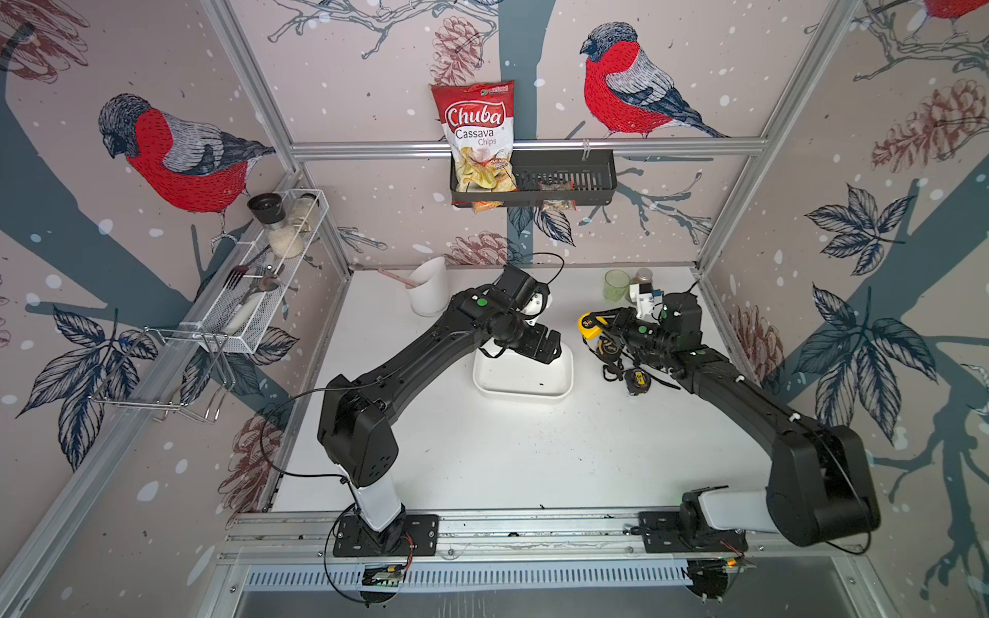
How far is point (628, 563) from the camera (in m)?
0.72
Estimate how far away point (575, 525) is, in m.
0.77
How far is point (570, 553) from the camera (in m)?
0.73
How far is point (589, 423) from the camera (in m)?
0.90
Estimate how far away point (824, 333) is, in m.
0.80
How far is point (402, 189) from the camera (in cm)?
108.0
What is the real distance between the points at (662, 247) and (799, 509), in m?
0.94
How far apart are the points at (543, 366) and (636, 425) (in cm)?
26.5
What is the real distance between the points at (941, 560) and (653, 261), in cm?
89.0
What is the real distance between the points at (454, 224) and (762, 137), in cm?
85.5
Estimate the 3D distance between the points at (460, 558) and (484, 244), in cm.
84.6
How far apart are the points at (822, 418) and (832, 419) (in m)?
0.03
